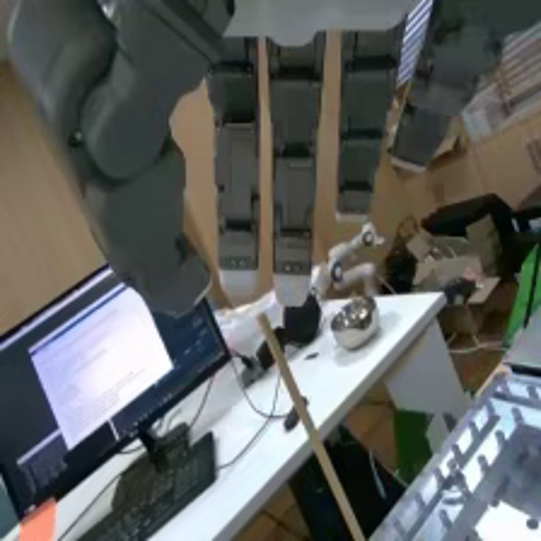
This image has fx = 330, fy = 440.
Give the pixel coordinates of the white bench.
x=259, y=452
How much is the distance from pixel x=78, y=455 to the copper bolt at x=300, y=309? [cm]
I can't spot any copper bolt.
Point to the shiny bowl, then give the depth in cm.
x=353, y=322, 72.3 centimetres
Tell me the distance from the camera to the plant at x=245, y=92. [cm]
The camera can't see the plant from here.
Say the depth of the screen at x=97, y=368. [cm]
81.2 centimetres or so.
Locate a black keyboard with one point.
x=150, y=493
